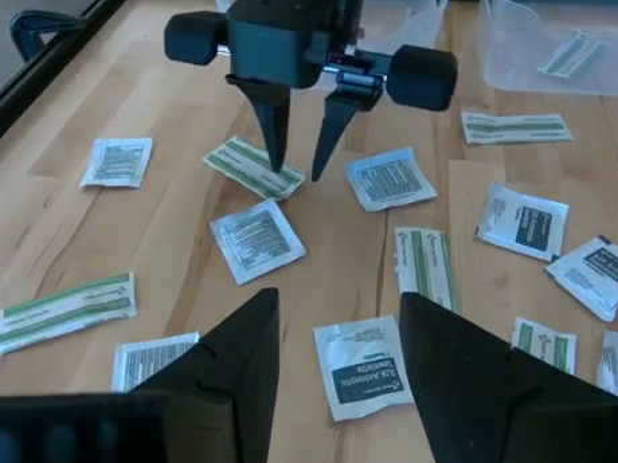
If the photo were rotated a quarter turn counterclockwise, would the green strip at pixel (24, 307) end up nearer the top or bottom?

bottom

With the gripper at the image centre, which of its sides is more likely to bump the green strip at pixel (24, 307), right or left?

left

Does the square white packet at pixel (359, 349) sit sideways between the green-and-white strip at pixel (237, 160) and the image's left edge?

no

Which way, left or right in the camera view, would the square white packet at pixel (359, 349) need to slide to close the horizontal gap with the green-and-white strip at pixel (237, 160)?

left

